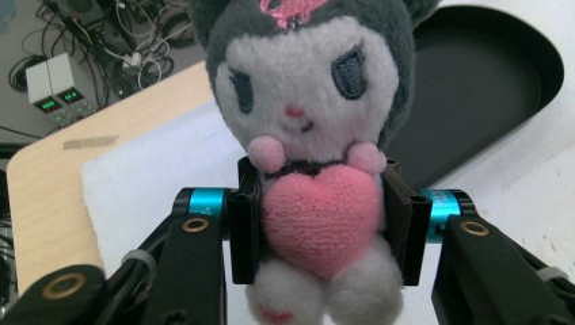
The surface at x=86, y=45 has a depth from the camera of 123 centimeters.
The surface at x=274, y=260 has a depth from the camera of 7 centimeters.
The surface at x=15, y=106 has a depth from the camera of 126 centimeters.
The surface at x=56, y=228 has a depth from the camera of 30 centimeters.
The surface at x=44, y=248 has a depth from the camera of 29 centimeters.
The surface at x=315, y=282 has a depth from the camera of 6 centimeters.
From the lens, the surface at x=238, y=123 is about 7 centimeters away.
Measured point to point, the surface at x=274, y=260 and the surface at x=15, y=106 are 169 centimeters apart.
